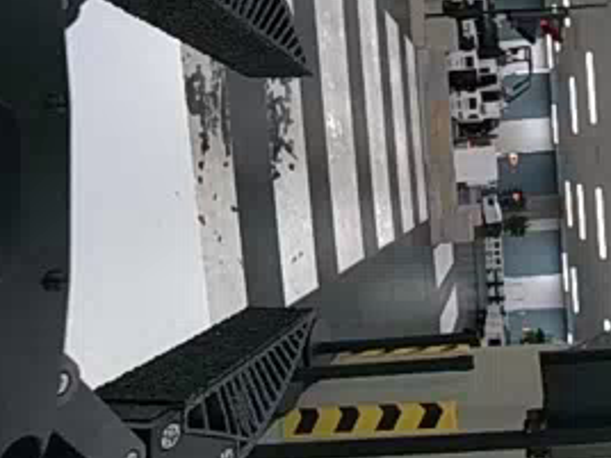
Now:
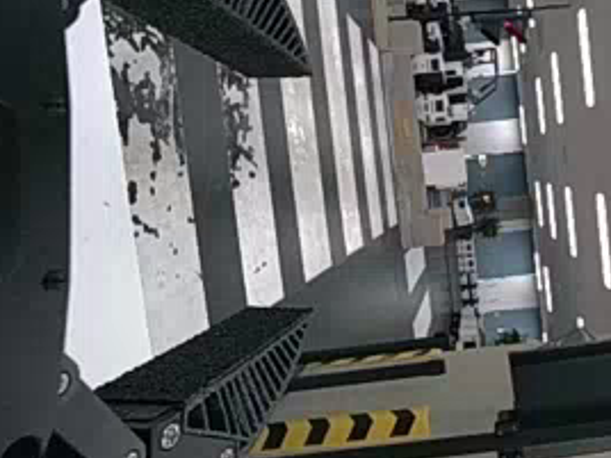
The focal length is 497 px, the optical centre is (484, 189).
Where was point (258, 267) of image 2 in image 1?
[295, 257]
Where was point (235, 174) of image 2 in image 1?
[276, 165]
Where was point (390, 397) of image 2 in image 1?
[418, 390]
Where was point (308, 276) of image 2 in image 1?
[342, 268]
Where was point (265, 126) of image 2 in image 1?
[305, 119]
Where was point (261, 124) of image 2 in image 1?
[301, 117]
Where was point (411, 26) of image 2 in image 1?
[447, 23]
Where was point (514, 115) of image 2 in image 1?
[546, 113]
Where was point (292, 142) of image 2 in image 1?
[330, 136]
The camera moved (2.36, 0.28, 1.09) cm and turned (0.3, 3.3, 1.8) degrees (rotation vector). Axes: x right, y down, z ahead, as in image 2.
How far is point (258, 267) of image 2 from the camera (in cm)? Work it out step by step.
Match in image 1: (295, 257)
Lens distortion: small
With the camera's turn undone = (295, 257) rotated by (-0.3, -3.3, -1.8) degrees = (264, 268)
Shift in x = 264 - 258 = 6 px, too small to triangulate
Estimated depth ≈ 244.4 cm
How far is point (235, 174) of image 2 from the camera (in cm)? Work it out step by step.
Match in image 1: (276, 165)
Lens distortion: small
With the camera's turn undone = (276, 165) rotated by (-0.3, -3.3, -1.8) degrees = (241, 174)
Shift in x = 241 - 235 = 6 px, too small to triangulate
Estimated depth ≈ 231.5 cm
